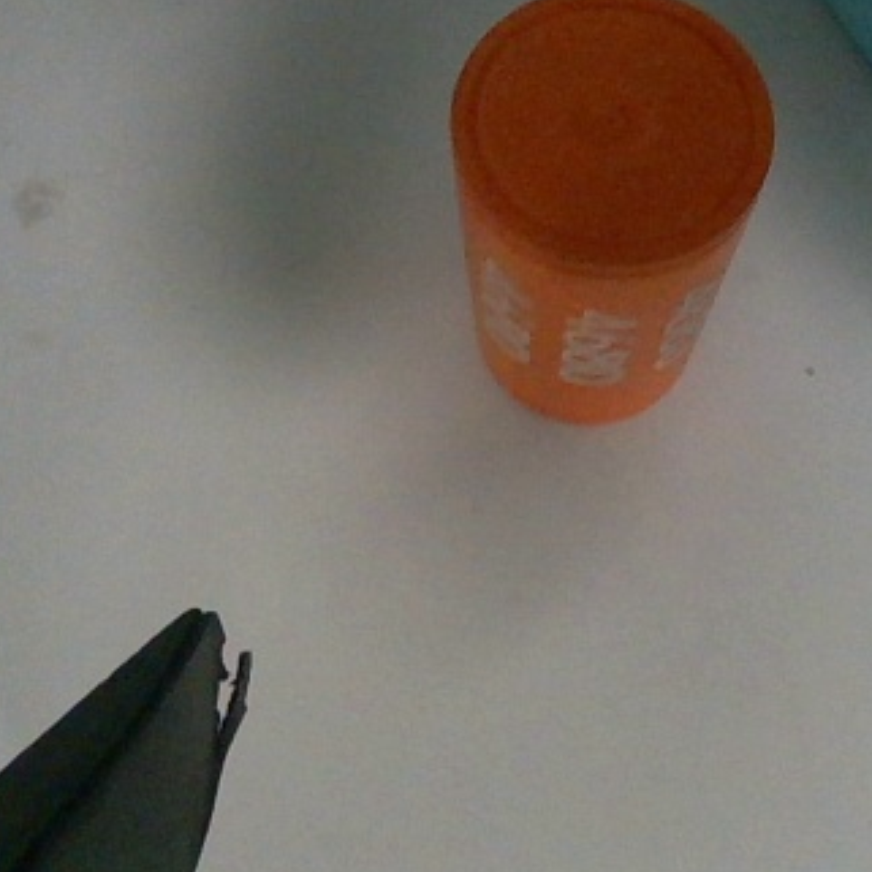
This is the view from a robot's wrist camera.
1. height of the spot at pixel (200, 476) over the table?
0 mm.
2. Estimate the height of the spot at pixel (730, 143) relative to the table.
80 mm.
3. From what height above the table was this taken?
212 mm.
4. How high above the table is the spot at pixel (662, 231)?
80 mm.
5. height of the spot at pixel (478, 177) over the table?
79 mm.
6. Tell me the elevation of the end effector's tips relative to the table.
109 mm.
